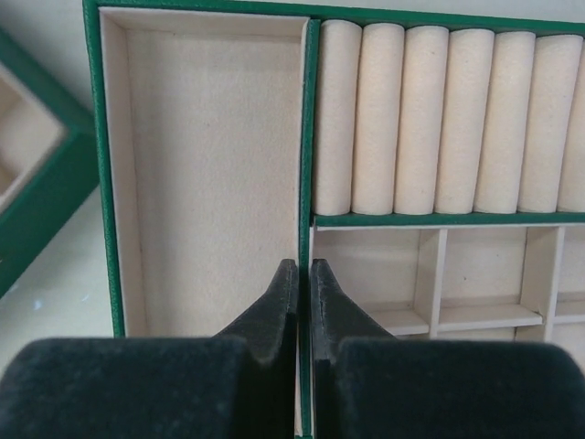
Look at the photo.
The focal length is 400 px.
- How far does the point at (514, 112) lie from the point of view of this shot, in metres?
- 0.131 metres
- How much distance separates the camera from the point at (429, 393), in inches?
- 1.2 inches
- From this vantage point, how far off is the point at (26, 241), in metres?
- 0.272 metres
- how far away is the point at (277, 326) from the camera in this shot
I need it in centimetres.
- 8.3 centimetres
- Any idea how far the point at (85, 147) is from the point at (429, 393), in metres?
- 0.265 metres
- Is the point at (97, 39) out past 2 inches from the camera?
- yes
